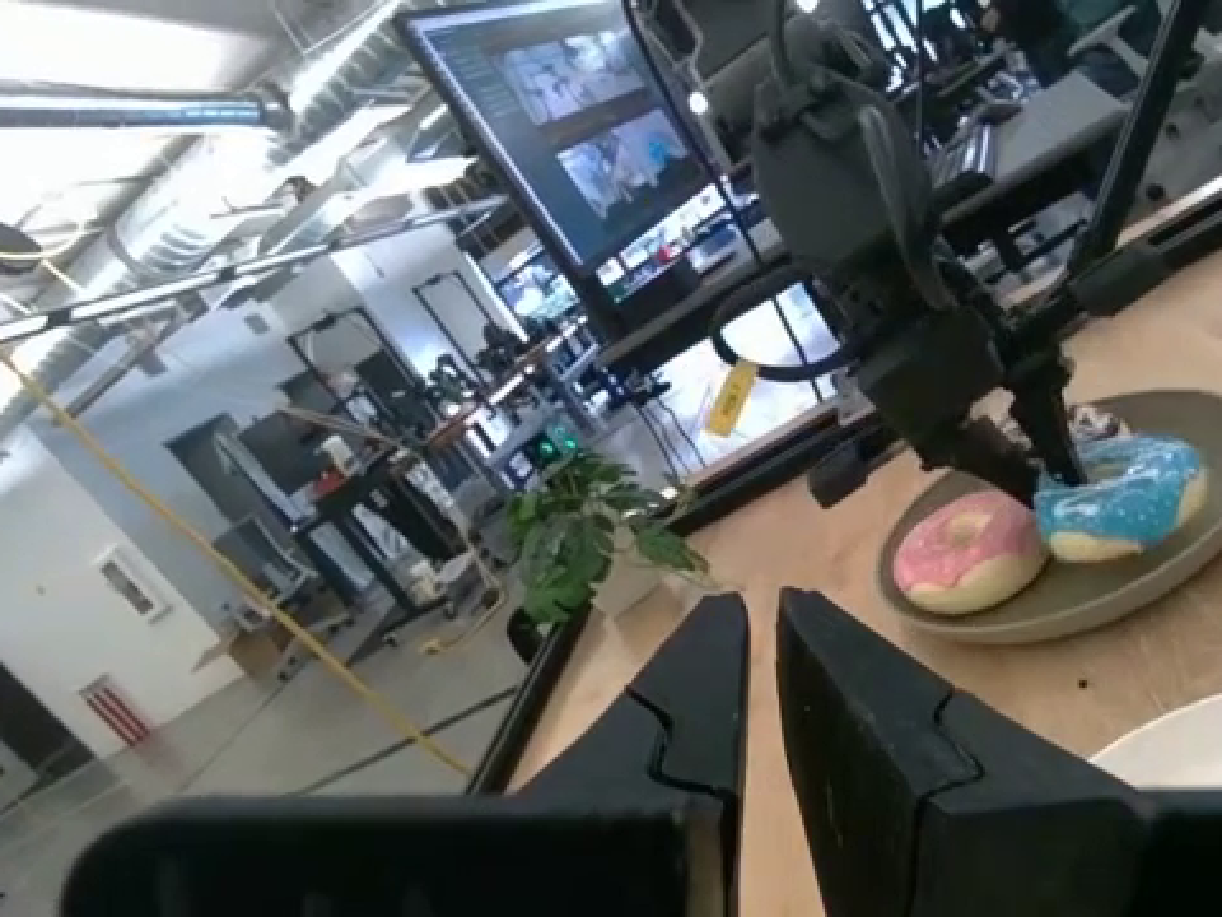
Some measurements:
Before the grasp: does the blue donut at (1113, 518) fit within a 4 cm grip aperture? No
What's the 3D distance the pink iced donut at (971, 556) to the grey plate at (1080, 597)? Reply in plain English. They're about 5 cm apart.
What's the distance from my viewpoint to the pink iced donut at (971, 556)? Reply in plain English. The depth is 41 cm.
